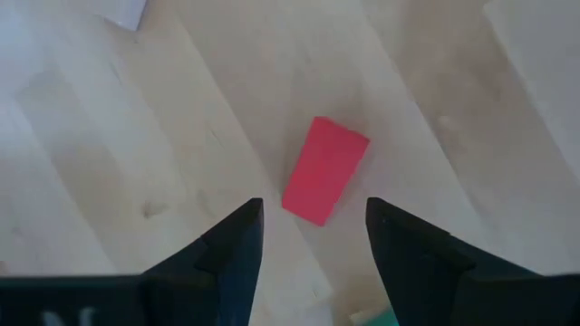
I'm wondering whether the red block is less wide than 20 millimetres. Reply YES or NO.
NO
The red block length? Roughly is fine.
59 millimetres
